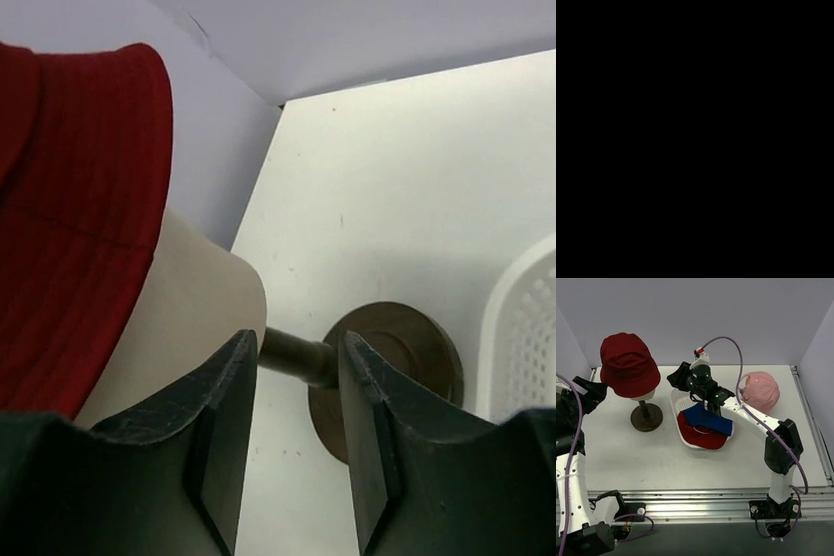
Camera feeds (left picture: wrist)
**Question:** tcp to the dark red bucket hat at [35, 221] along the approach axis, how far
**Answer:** Roughly 32 mm ahead of the tips.

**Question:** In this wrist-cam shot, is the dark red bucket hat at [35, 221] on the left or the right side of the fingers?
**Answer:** Confirmed: left.

